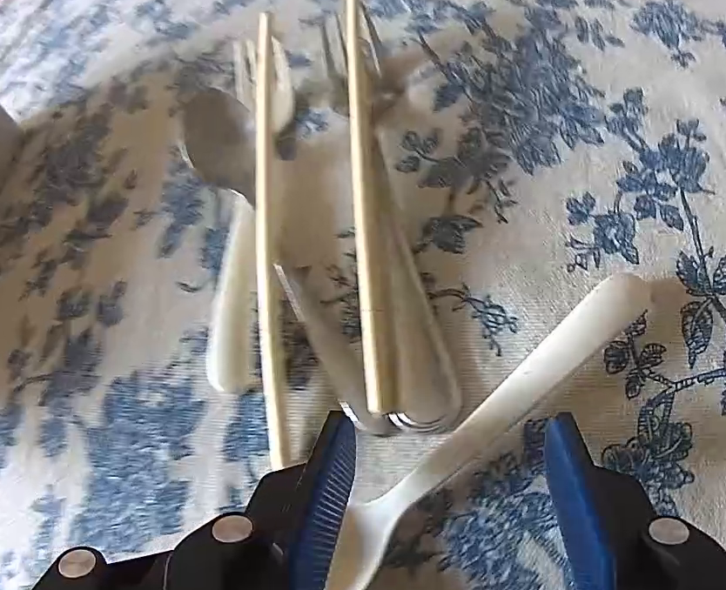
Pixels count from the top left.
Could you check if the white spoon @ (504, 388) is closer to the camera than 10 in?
Yes.

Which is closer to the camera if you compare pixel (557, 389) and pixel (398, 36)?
Closer: pixel (557, 389)

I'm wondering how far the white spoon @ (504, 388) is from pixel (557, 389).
Roughly 0.6 in.

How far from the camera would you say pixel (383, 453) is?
Depth: 5.4 in.

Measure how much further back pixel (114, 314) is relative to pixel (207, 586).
That's about 4.7 in.

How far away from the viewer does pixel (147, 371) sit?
Roughly 6.7 in from the viewpoint.

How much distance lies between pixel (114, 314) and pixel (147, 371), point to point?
It's about 1.3 in.

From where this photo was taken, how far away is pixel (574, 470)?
Roughly 3.6 in from the viewpoint.

